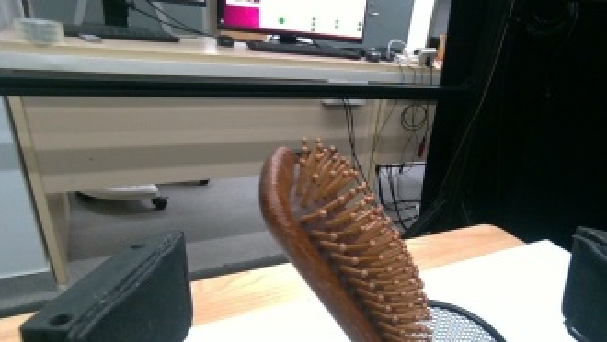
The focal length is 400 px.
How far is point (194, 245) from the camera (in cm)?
157.0
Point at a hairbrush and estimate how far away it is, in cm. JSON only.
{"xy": [330, 227], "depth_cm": 16.2}
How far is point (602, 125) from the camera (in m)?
1.235
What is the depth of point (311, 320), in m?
0.386
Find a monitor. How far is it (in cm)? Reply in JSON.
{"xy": [289, 19], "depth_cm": 155.9}
